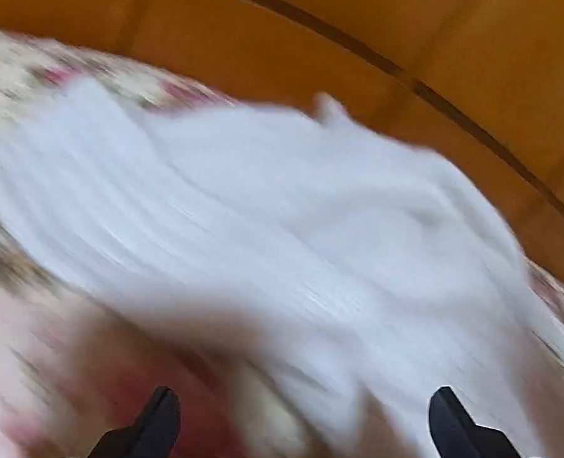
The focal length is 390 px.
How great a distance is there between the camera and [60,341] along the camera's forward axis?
14.4cm

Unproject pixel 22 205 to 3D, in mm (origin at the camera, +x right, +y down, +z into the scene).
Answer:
(-153, -20, 190)

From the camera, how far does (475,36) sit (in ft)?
1.66

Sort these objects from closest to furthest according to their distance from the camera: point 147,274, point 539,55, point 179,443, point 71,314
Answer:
point 179,443 → point 71,314 → point 147,274 → point 539,55

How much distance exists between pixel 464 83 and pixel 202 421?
623 mm

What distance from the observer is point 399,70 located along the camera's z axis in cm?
54.9

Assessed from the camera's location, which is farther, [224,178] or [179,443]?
[224,178]

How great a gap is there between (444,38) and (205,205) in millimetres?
492

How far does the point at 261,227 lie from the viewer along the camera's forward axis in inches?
10.11

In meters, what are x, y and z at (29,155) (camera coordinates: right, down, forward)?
(-0.175, -0.058, 0.224)

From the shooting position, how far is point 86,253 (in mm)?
191

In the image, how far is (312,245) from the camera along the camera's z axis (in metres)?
0.26

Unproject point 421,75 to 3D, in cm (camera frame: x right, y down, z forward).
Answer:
(21.5, -25.3, 55.4)

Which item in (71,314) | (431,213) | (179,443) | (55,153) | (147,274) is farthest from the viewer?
(431,213)

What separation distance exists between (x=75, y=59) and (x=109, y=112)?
16.4 centimetres

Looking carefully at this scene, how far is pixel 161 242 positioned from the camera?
0.704 ft

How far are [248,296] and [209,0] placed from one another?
46.4 centimetres

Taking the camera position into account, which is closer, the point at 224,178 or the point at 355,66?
the point at 224,178

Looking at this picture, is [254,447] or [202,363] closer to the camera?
[254,447]

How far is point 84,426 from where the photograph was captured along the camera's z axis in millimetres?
120

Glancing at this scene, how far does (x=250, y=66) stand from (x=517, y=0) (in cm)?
44.5

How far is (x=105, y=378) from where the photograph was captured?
5.54 inches

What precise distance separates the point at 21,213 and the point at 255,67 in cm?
43.9
